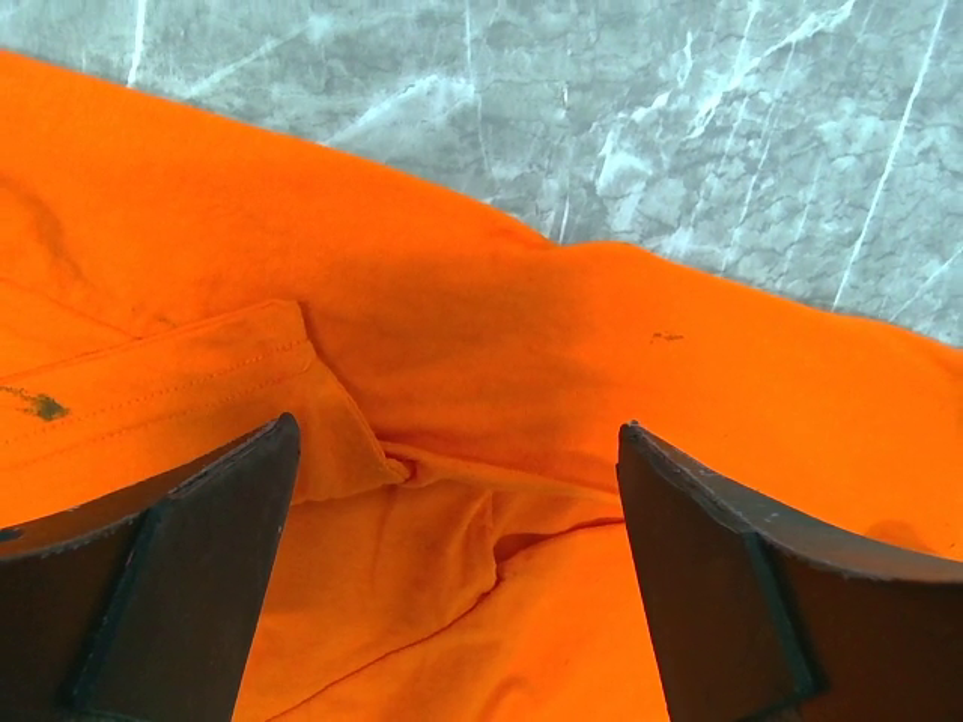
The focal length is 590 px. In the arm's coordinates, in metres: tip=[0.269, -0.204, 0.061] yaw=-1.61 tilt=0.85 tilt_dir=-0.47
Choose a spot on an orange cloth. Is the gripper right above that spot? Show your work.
Orange cloth: pixel (212, 274)
Where the gripper would land: (403, 404)
Gap right in the picture ≈ -0.055 m
Gap up in the picture ≈ 0.039 m
Picture right, in the arm's axes = (cos(yaw), sin(yaw)) = (cos(-1.61), sin(-1.61)) = (-0.039, -0.999)
Picture up, in the arm's axes = (-sin(yaw), cos(yaw)) = (0.999, -0.039)
Move = gap right * picture right + gap up * picture up = -0.055 * (-0.039, -0.999) + 0.039 * (0.999, -0.039) = (0.041, 0.053) m
Target = tip + move = (0.269, -0.204) + (0.041, 0.053) = (0.310, -0.151) m
Distance to move = sqrt(0.041^2 + 0.053^2) = 0.067 m
Lined up (within 0.02 m)? 0.067 >= 0.02, so no
